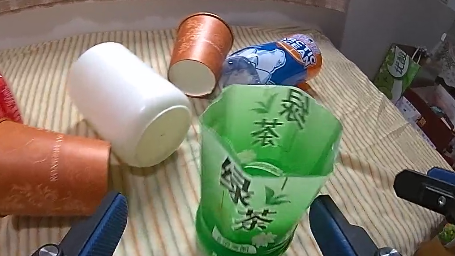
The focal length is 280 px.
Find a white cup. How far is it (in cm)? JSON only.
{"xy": [133, 108], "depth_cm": 18.5}
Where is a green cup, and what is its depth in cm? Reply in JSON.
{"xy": [270, 142], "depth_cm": 15.2}
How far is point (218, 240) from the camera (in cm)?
14.5
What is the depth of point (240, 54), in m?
0.278
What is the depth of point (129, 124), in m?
0.185
